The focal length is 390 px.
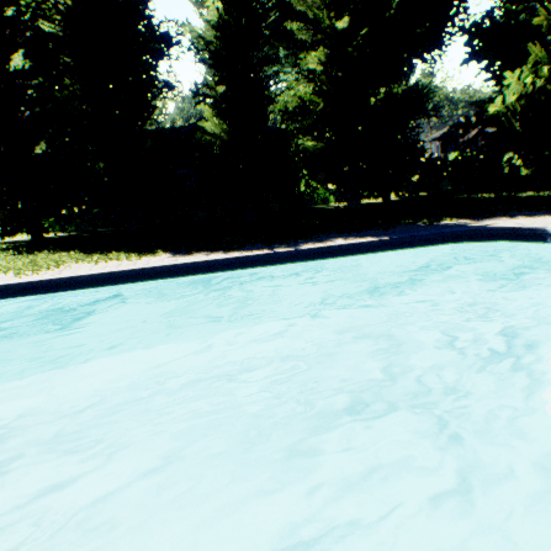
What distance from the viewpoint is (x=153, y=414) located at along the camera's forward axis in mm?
7877

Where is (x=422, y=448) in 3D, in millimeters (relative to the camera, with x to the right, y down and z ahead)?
(2313, 2772, 6123)

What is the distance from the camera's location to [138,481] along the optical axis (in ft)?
19.7

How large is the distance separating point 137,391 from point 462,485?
22.6 ft

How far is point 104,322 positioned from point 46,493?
16.0ft

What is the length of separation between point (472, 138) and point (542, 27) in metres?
3.70

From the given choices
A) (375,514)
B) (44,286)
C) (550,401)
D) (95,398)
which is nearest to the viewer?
(375,514)

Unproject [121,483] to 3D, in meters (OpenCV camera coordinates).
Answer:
(-2.54, 3.44, 5.99)

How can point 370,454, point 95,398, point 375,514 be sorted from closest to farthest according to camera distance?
1. point 375,514
2. point 370,454
3. point 95,398

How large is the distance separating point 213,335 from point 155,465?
4810 mm

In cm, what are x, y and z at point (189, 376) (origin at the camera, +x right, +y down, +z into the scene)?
(-214, 253, 935)

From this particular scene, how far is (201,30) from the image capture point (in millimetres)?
16311

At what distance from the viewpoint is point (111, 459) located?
6621 mm

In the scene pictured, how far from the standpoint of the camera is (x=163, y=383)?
360 inches

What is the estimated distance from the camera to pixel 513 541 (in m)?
4.45

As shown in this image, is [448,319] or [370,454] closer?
[370,454]

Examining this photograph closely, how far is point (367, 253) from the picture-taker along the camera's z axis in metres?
11.4

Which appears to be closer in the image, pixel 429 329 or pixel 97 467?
pixel 97 467

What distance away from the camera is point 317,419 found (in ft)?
23.4

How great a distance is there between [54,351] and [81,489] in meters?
5.11

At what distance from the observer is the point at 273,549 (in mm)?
4612

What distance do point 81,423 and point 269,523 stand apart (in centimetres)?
495

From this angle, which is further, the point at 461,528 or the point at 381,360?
the point at 381,360
